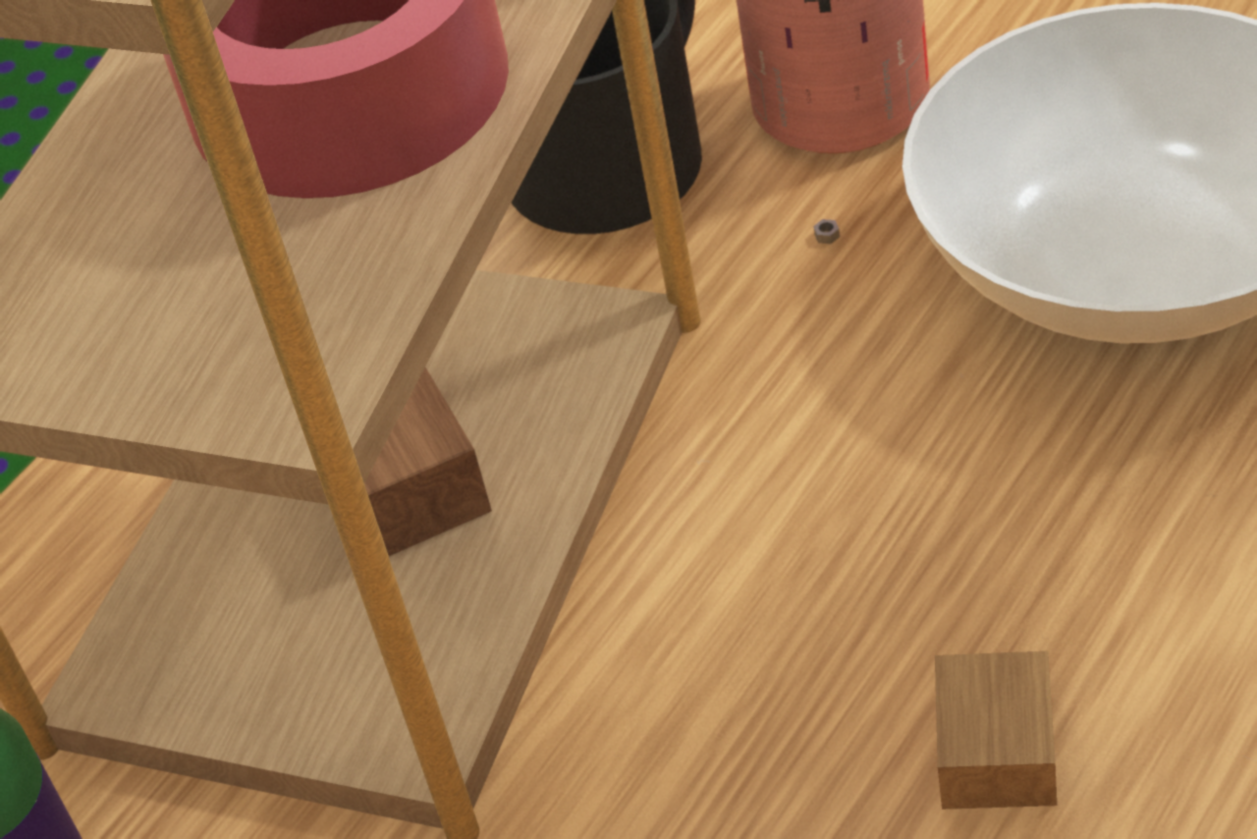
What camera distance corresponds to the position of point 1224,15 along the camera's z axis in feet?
3.363

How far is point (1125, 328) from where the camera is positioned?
930 millimetres

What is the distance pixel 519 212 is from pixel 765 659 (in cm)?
27.6

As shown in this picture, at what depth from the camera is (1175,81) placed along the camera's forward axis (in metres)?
1.044

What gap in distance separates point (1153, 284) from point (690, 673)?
0.255m

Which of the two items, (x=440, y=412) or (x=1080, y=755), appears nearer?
(x=1080, y=755)

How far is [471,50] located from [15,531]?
0.314m

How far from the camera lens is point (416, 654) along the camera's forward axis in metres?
0.797

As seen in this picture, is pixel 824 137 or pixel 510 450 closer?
pixel 510 450

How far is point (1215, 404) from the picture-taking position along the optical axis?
3.140 ft

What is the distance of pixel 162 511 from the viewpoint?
38.57 inches

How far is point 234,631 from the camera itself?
0.931 m

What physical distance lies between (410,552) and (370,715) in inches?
2.99

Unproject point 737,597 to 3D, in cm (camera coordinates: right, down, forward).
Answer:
(4.0, 6.6, 92.6)

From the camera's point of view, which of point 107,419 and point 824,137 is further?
point 824,137

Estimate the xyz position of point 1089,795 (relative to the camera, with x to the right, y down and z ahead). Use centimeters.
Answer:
(15.5, 12.6, 84.5)

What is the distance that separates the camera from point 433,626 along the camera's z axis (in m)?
0.919
